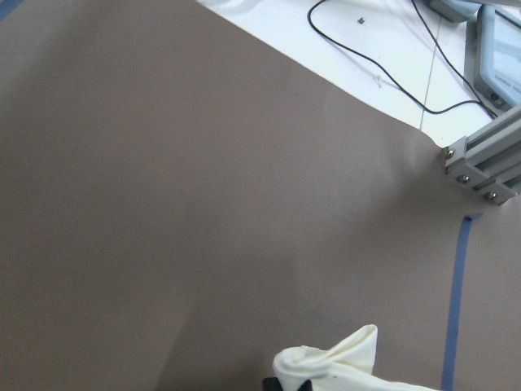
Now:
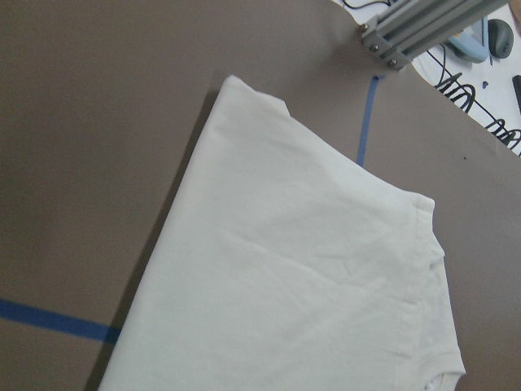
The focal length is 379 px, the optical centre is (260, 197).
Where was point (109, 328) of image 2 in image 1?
out of view
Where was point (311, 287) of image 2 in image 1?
out of view
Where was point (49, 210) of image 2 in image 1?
out of view
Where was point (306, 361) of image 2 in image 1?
out of view
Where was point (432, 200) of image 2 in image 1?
hidden
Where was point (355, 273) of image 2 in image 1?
out of view
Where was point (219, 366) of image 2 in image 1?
out of view
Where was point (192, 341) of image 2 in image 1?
out of view
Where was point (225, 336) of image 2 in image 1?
out of view
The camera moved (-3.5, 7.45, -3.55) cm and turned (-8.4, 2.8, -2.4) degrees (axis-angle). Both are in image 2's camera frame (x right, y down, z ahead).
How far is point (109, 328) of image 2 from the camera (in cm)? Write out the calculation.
Same point in image 1: out of view, so can't triangulate
Depth ≈ 24.1 cm
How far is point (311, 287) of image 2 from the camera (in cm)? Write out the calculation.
Same point in image 1: out of view, so can't triangulate
Depth ≈ 33.3 cm
